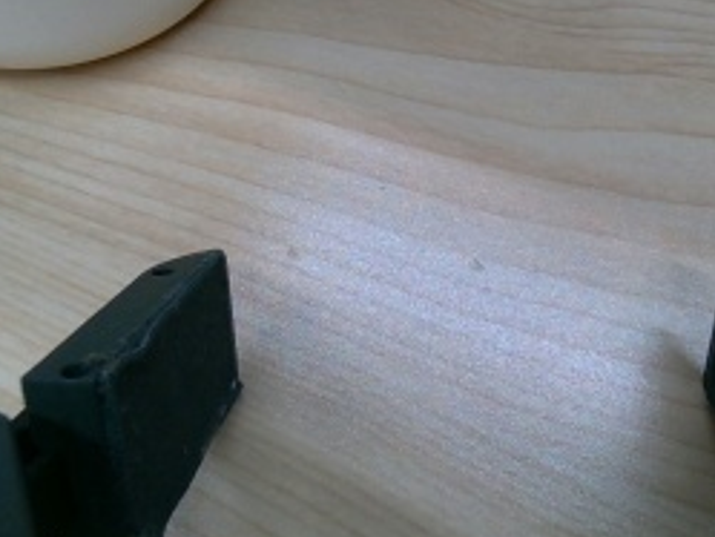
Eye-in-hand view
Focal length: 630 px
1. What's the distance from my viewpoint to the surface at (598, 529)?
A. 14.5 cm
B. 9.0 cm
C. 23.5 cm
B. 9.0 cm
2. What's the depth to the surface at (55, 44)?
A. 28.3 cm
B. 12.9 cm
B. 12.9 cm
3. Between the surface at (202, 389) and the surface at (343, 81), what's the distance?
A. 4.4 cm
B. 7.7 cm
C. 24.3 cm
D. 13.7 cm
B. 7.7 cm
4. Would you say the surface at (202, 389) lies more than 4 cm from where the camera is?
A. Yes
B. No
A. Yes
